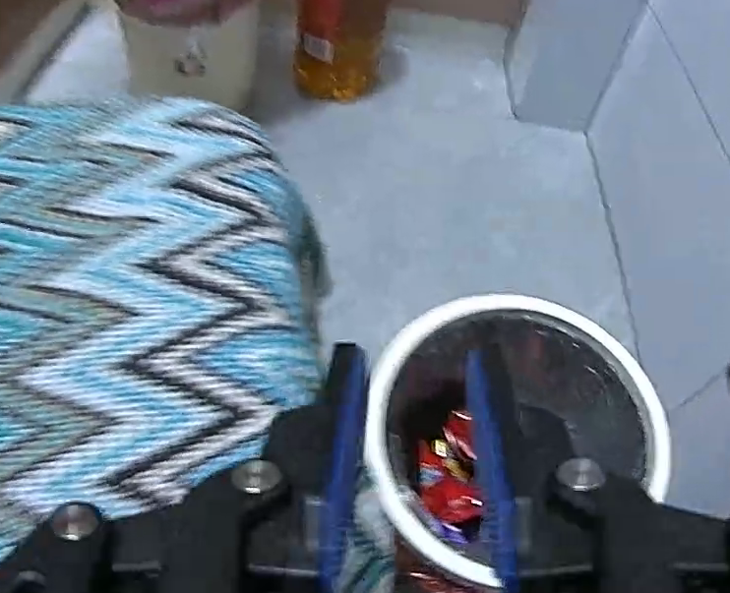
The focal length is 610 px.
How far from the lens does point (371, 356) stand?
768 millimetres

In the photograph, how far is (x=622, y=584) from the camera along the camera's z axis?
57mm

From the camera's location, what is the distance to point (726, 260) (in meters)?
0.601

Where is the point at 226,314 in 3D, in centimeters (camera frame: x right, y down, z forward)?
(-5.4, 0.8, 23.3)

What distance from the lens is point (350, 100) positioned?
102.4 centimetres

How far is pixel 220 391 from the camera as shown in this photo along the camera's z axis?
216 mm

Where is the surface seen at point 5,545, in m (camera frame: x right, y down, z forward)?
(-0.125, 0.091, 0.171)

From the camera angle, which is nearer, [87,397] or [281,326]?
[87,397]

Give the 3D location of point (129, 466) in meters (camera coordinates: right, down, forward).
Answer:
(-0.082, 0.062, 0.196)

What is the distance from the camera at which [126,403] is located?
207mm

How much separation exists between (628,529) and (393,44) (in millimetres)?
1191

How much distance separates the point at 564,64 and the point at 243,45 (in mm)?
542

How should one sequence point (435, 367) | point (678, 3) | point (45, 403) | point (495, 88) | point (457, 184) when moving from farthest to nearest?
point (495, 88) → point (457, 184) → point (678, 3) → point (435, 367) → point (45, 403)

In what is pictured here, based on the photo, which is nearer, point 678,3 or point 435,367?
point 435,367

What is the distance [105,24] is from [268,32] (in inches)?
14.02

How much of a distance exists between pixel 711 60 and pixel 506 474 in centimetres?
75.7

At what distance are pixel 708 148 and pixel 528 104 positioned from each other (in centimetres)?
44.4

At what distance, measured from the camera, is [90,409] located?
0.204m

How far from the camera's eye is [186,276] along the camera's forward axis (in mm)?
240

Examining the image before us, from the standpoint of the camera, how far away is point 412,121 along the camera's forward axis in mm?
1016

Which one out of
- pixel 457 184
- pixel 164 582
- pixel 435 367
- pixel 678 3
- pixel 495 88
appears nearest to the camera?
pixel 164 582

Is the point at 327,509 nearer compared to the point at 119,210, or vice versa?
the point at 327,509

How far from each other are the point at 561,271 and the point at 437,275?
0.194 metres
